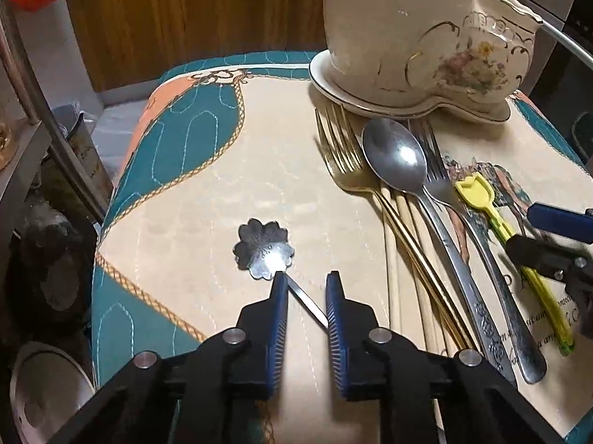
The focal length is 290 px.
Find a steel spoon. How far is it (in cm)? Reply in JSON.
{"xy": [395, 157], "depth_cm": 15.8}
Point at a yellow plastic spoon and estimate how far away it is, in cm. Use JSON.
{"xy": [478, 193], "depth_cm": 16.8}
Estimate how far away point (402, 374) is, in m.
0.06
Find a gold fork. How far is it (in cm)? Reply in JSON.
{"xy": [341, 152], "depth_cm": 17.7}
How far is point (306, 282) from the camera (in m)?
0.13
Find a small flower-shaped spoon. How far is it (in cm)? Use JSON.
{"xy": [264, 249], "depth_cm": 13.9}
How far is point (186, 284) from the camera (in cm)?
12.3
